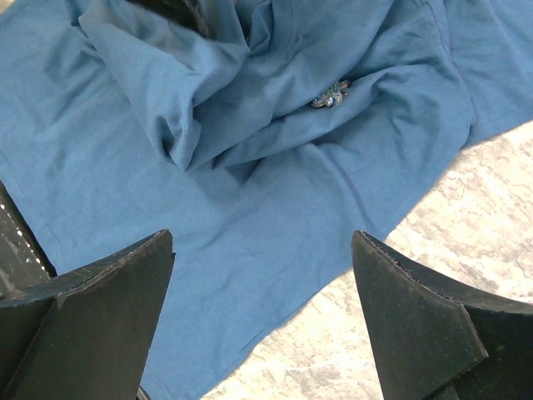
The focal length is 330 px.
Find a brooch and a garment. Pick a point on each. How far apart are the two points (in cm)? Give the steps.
Brooch: pixel (332, 94), depth ≈ 29.2 cm
Garment: pixel (250, 207), depth ≈ 31.8 cm
Difference in the image plane ≈ 12.7 cm
Depth difference = 31.8 - 29.2 = 2.6 cm
Straight-line distance = √(difference in the image plane² + depth difference²) = √(12.7² + 2.6²) = 13.0 cm
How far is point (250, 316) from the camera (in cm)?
31.3
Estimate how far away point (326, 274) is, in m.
0.305
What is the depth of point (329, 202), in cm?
30.5
